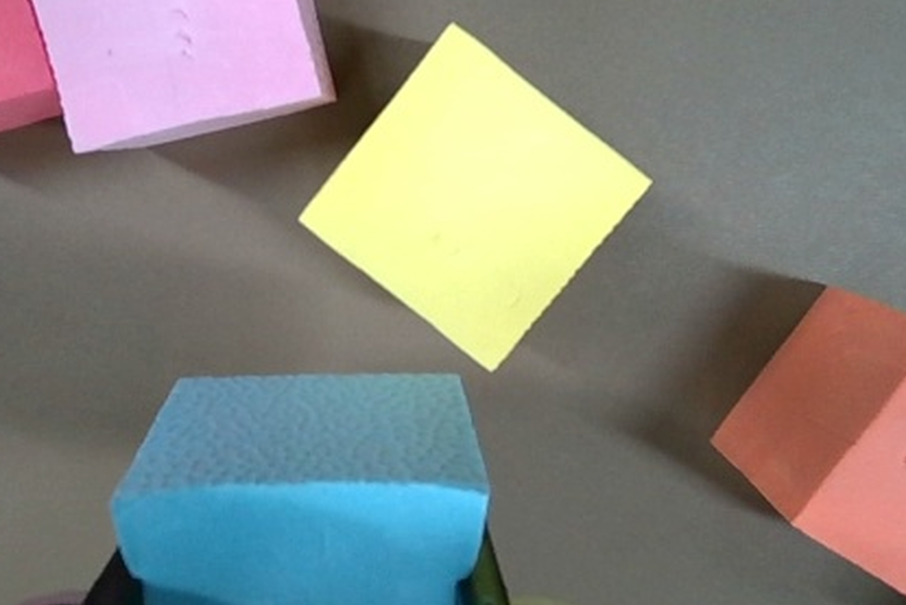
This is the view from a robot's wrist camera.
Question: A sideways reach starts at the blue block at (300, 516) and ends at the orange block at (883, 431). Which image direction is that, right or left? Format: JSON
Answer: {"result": "right"}

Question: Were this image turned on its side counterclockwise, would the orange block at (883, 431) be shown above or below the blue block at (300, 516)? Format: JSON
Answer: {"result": "above"}

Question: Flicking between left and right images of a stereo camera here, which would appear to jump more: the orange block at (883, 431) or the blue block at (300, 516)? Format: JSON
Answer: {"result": "the blue block"}

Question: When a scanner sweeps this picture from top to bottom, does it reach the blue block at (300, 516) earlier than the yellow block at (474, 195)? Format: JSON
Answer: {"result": "no"}

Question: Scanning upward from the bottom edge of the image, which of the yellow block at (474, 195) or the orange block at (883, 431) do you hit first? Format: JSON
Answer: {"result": "the orange block"}

